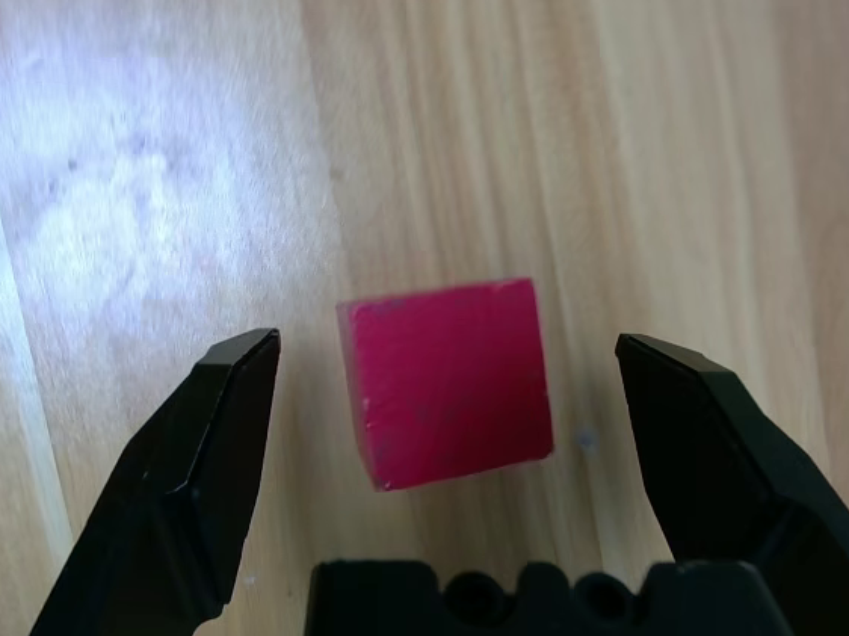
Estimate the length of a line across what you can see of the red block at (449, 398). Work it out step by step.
Physical size ≈ 3.8 cm
Opposite edges: (434, 290), (461, 476)
Size in pixels = √((461 - 434)² + (476 - 290)²) = 188 px
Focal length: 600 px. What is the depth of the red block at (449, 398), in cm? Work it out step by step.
Distance from the camera = focal length × physical size / size in pixels = 600 × 3.8 / 188 = 12.1 cm
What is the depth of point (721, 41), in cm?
17.8
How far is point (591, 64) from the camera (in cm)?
17.1
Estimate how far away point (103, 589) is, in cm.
6.6
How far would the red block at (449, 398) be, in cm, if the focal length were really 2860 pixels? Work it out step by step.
Distance from the camera = focal length × physical size / size in pixels = 2860 × 3.8 / 188 = 57.8 cm
